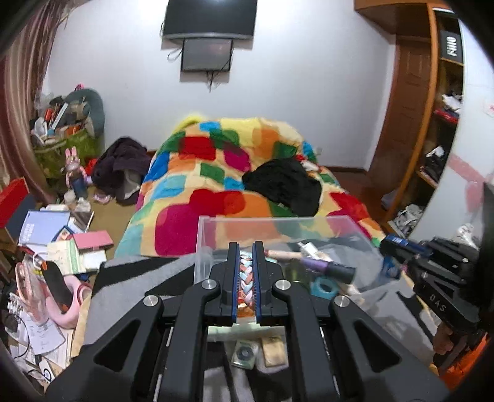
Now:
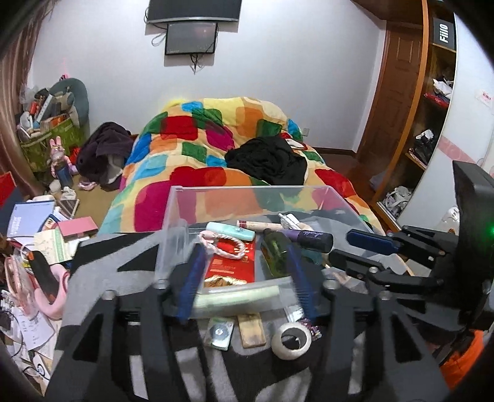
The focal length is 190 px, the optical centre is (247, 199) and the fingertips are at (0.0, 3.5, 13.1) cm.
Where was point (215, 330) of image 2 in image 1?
[241, 351]
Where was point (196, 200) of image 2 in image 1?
[215, 225]
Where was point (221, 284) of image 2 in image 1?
[248, 311]
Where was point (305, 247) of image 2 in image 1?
[322, 276]
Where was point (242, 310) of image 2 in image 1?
[266, 334]
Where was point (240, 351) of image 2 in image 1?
[263, 370]
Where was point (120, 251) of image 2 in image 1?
[145, 275]
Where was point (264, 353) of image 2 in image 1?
[285, 371]
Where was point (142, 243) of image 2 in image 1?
[167, 268]
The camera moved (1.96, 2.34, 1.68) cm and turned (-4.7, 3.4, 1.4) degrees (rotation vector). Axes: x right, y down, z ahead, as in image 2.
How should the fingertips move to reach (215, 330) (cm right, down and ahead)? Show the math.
Match in image 1: (241, 351)
Lens distortion: too large to triangulate
Depth ~ 15.5 cm
Right of the camera ~ -3.2 cm
Down from the camera ~ 13.0 cm
From the fingertips = (right, down, depth) - fingertips = (-3.2, 13.0, 15.5) - (0.0, 3.5, 13.1) = (-3.2, 9.5, 2.4) cm
Between the fingers? no
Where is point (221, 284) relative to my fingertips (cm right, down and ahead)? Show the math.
Match in image 1: (248, 311)
Lens distortion: too large to triangulate
Depth ~ 18.7 cm
Right of the camera ~ -2.8 cm
Down from the camera ~ 9.0 cm
From the fingertips = (right, down, depth) - fingertips = (-2.8, 9.0, 18.7) - (0.0, 3.5, 13.1) = (-2.8, 5.5, 5.6) cm
Between the fingers? no
